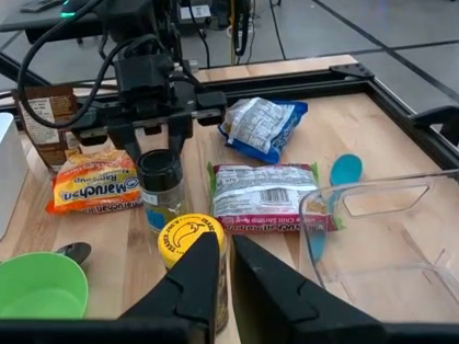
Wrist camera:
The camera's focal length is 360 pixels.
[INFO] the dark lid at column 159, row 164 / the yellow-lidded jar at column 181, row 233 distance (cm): 9.6
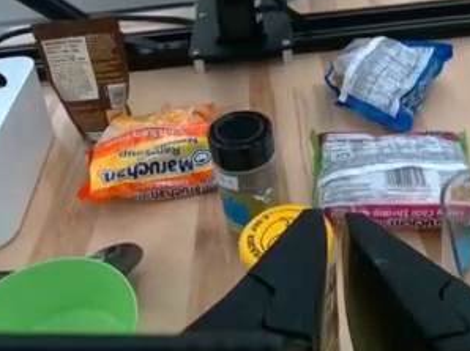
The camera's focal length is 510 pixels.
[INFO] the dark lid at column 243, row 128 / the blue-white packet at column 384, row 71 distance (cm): 20.4
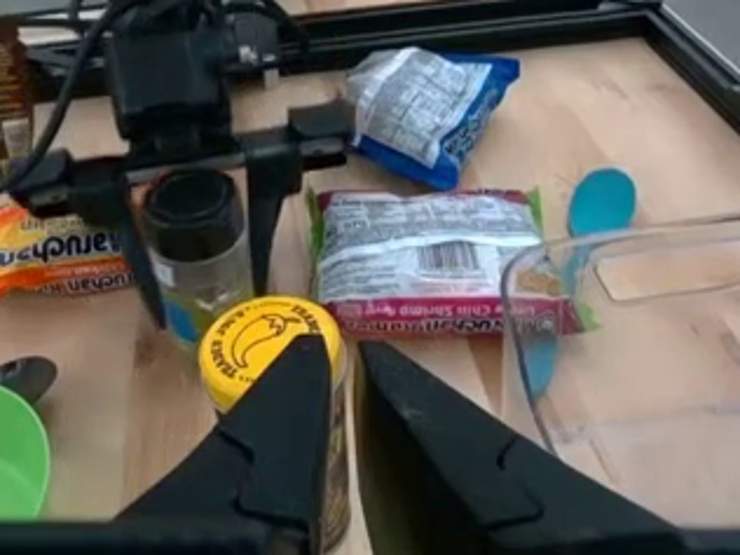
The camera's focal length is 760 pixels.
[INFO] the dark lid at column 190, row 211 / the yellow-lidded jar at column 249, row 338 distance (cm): 8.8
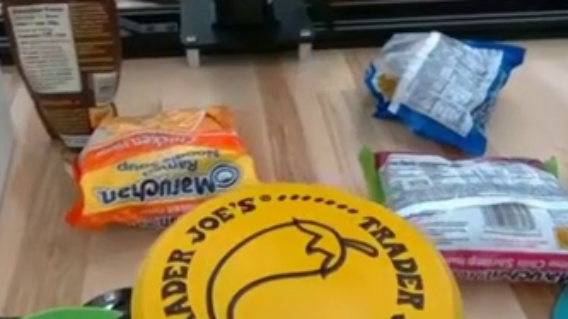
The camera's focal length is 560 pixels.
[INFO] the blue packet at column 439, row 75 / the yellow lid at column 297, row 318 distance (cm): 39.3
